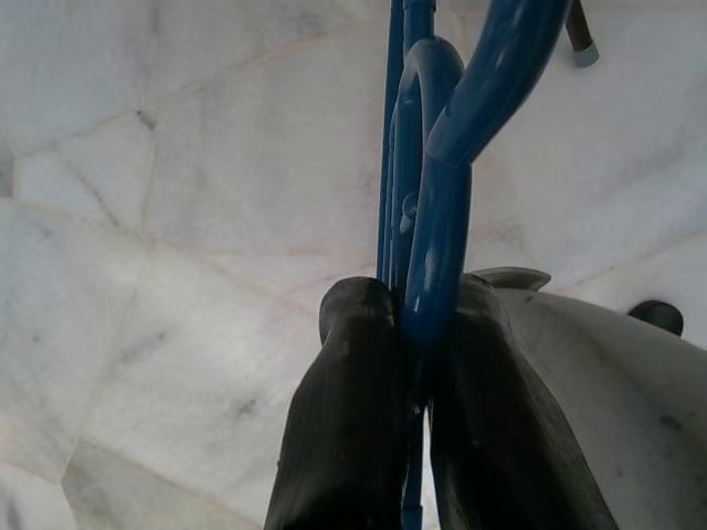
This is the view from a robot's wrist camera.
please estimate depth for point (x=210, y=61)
about 59.4 cm
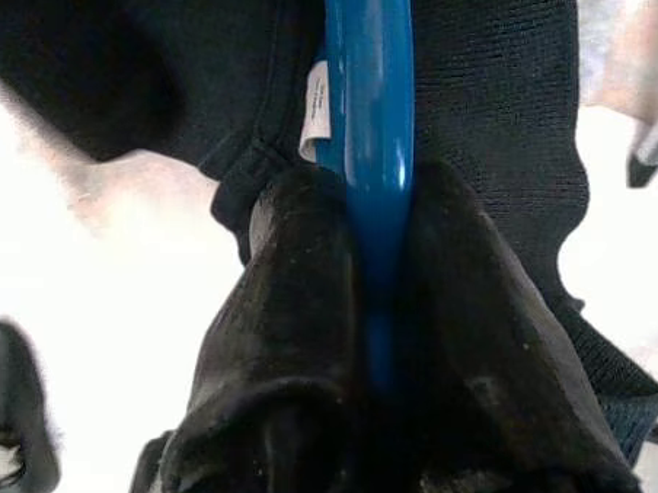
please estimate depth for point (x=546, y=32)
about 11.2 cm
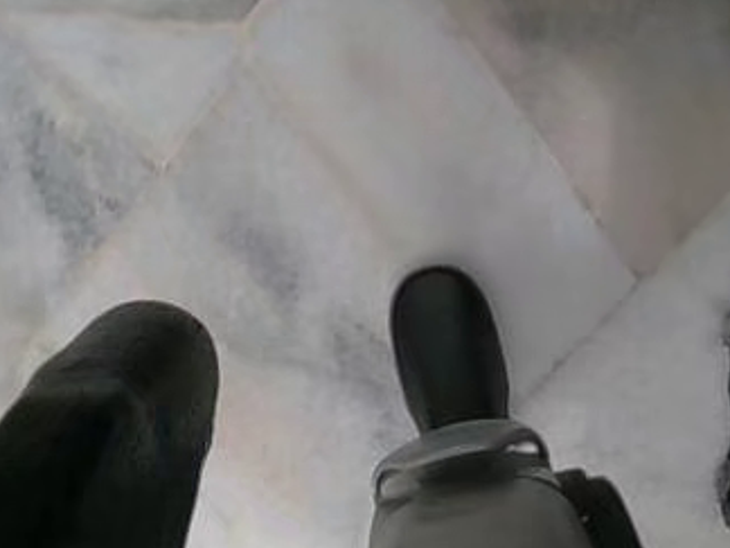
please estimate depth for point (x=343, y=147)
about 59.8 cm
